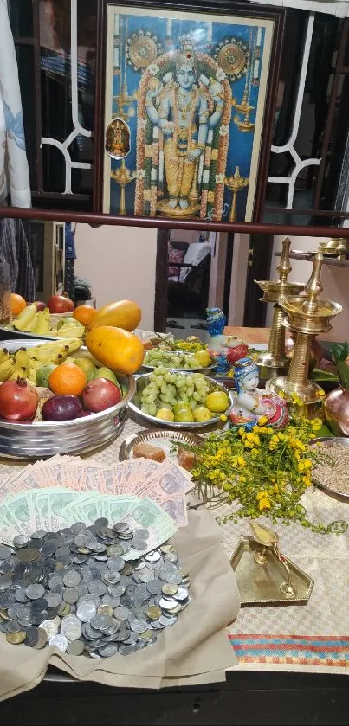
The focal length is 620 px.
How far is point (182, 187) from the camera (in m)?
1.39
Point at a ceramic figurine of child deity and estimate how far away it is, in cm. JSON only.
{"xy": [255, 399], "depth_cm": 122.3}
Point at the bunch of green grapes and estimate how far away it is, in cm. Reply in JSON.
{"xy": [173, 390], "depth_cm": 137.6}
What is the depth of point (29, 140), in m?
1.37
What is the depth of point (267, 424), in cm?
123.0
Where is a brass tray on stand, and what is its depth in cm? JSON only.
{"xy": [268, 575], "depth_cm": 99.1}
